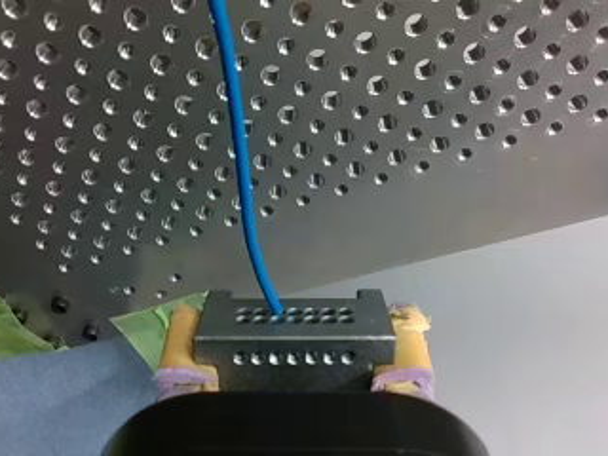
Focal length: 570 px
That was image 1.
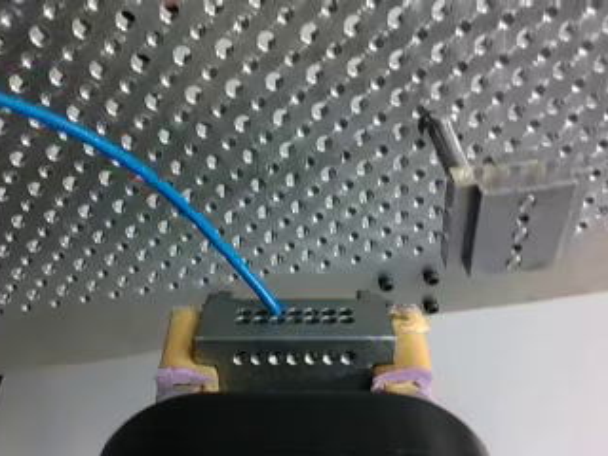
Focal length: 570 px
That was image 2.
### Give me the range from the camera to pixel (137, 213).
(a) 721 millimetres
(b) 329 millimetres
(b)

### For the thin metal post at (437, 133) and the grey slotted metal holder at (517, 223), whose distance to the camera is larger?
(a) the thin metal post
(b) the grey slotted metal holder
(a)

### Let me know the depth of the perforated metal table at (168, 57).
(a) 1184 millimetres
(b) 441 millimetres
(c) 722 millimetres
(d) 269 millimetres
(d)

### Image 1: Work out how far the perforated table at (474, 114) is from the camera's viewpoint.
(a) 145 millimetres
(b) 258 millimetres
(b)

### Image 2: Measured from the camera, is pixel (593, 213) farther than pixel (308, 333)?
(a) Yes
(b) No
(a)

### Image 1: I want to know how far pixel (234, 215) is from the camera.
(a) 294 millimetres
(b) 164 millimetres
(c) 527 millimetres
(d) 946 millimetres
(a)

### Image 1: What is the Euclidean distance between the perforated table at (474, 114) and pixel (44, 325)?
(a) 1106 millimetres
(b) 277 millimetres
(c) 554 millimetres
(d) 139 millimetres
(b)

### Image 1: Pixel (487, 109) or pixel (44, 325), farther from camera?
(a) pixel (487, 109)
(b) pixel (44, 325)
(b)

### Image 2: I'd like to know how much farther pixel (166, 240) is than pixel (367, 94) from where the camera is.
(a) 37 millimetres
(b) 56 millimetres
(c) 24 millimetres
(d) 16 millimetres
(b)

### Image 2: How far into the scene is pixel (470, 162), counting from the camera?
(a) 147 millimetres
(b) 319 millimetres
(b)

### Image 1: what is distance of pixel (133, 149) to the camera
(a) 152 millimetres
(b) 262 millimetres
(b)

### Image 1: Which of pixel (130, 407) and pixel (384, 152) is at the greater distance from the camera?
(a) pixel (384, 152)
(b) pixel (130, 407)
(b)

